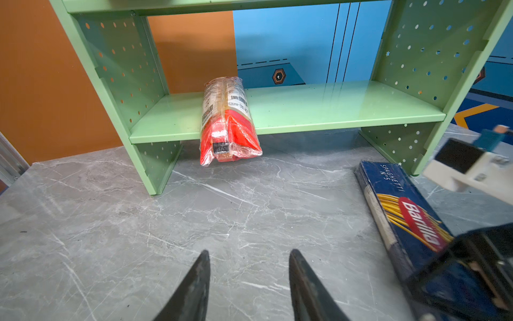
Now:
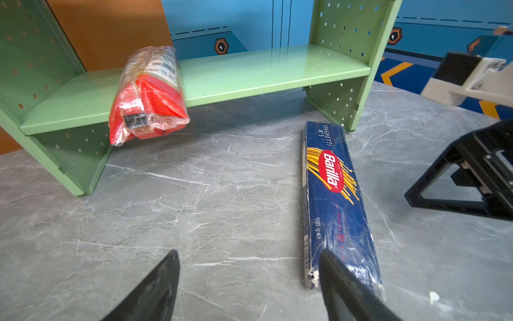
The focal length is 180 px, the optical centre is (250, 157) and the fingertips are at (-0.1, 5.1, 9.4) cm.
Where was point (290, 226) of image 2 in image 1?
[339, 267]
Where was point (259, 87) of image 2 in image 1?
[320, 123]
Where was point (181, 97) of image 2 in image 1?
[254, 129]
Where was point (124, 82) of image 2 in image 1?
[213, 114]
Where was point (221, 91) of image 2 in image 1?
[284, 123]
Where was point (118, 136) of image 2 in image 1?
[206, 158]
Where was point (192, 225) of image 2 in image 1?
[241, 242]
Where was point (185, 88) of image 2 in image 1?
[251, 117]
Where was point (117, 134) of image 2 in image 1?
[205, 156]
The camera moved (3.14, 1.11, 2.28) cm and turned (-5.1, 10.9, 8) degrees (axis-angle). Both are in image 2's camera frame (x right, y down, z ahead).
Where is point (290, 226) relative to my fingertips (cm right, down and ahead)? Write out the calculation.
Same point in image 1: (339, 267)
Lens distortion: small
Corrected for the turn = (339, 267) rotated by (5.1, -10.9, -8) degrees = (308, 230)
Parallax in x = 308 − 290 = 18 px
Pixels from centre = 308 − 250 = 58 px
Depth = (focal length × move right − pixels from centre × move ahead) / parallax = (180 × 3.14 − 58 × 2.28) / 18 = (565.2 − 132.24) / 18 = 432.96 / 18 = 24.1 cm
Right of the camera ≈ 5.4 cm
Down from the camera ≈ 8.6 cm
Offset = (right, down, depth) − fingertips = (5.4, 8.6, 24.1) − (-0.1, 5.1, 9.4) = (5.5, 3.5, 14.7) cm
Would closing now pinch that exact spot? no
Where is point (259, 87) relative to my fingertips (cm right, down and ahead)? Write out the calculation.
Same point in image 1: (320, 123)
Lens distortion: small
Corrected for the turn = (320, 123) rotated by (5.1, -10.9, -8) degrees = (278, 101)
Parallax in x = 278 − 259 = 19 px
Pixels from centre = 278 − 250 = 28 px
Depth = (focal length × move right − pixels from centre × move ahead) / parallax = (180 × 3.14 − 28 × 2.28) / 19 = (565.2 − 63.84) / 19 = 501.36 / 19 = 26.4 cm
Right of the camera ≈ 1.4 cm
Down from the camera ≈ -9.6 cm
Offset = (right, down, depth) − fingertips = (1.4, -9.6, 26.4) − (-0.1, 5.1, 9.4) = (1.5, -14.7, 17.0) cm
Would closing now pinch that exact spot? no
